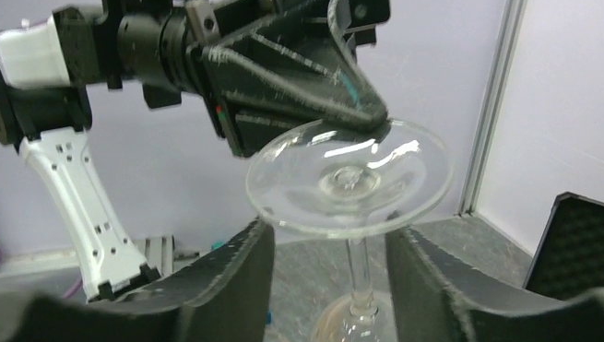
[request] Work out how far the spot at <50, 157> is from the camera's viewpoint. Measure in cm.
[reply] 46.7
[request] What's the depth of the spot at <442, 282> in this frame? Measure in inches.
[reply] 3.2
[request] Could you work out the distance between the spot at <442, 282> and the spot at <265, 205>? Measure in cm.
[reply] 5.4
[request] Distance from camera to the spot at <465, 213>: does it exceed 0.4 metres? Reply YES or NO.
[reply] YES
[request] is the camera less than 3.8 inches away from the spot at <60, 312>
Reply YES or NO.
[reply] YES
